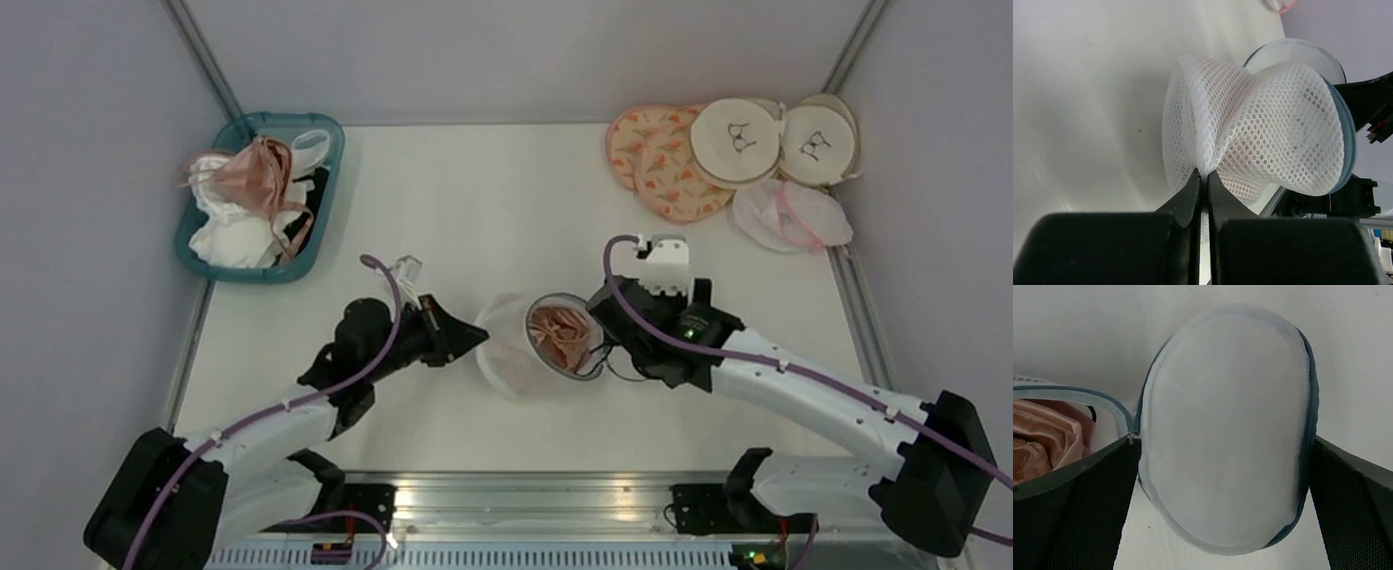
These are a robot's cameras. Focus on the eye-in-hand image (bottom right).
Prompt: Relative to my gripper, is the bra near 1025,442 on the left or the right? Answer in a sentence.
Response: The lateral correction needed for the bra near 1025,442 is to the left.

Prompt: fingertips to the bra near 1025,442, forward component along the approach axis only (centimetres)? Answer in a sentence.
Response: Projected onto the approach axis, the distance from the fingertips to the bra near 1025,442 comes to 3.7 centimetres.

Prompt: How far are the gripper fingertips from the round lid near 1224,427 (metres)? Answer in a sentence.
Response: From the end effector fingertips to the round lid near 1224,427 it is 0.016 metres.

